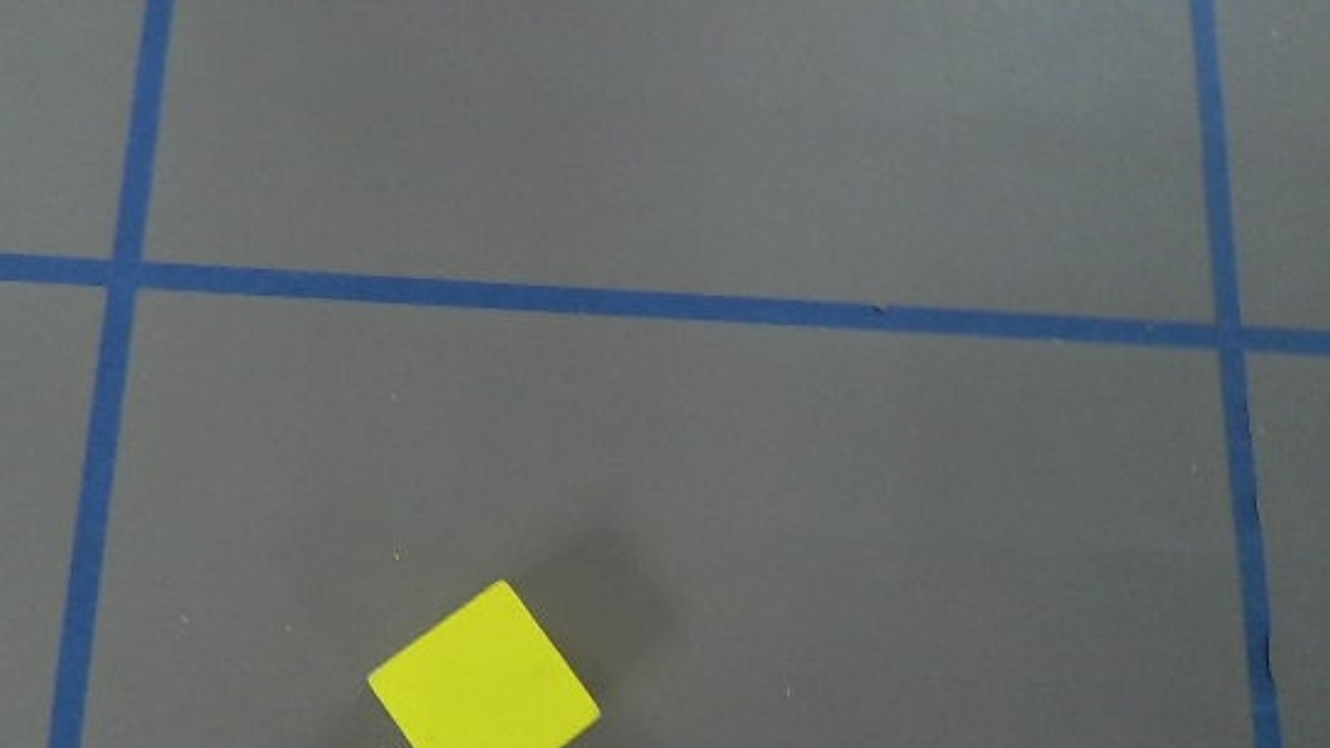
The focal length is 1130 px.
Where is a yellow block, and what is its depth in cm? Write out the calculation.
Position in the image: (485, 697)
Edges: (417, 747), (553, 648)
Size in the image = √((553 - 417)² + (747 - 648)²) = 168 px
Physical size ≈ 4.5 cm
Depth = focal length × physical size / size in the image = 1130 × 4.5 / 168 = 30.3 cm
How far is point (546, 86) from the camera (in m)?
0.40
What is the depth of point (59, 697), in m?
0.35
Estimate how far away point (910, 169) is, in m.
0.41
